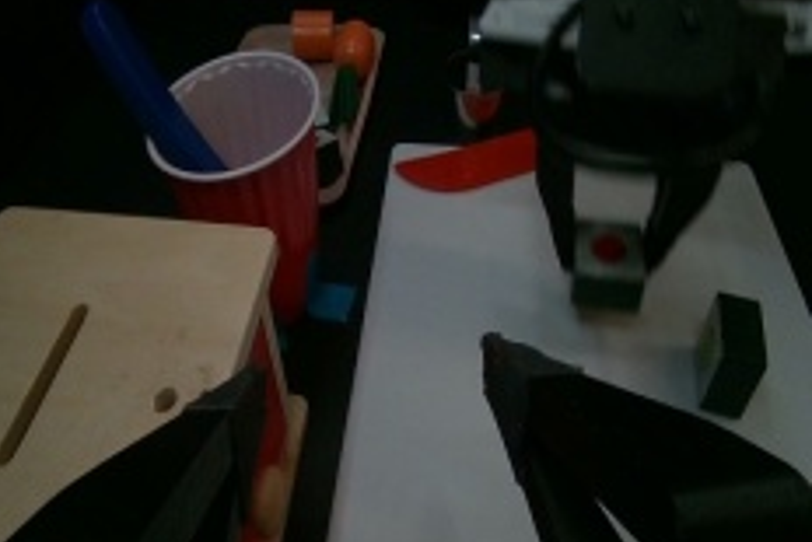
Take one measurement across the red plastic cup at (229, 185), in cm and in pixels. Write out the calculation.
Real span ≈ 6.8 cm
Edge pixels: (173, 185), (316, 185)
Span in the image = 316 - 173 = 143 px
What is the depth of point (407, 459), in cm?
26.4
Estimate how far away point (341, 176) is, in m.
0.359
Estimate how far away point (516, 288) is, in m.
0.316
